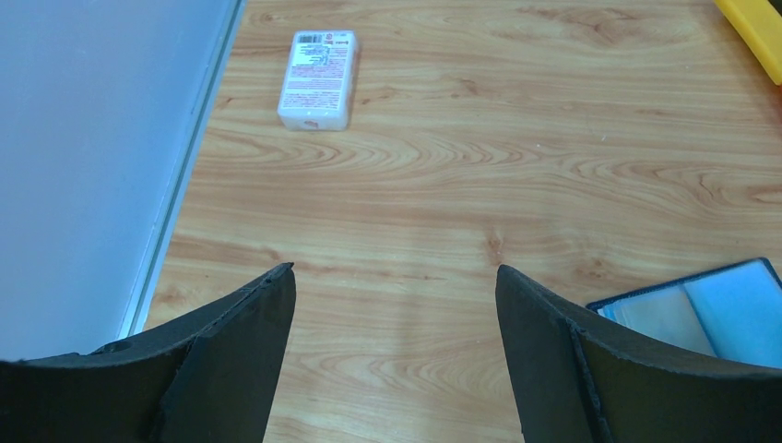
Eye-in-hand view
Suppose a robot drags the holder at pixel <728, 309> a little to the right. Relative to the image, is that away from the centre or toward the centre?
away from the centre
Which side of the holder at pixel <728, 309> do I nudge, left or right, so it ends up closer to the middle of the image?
right
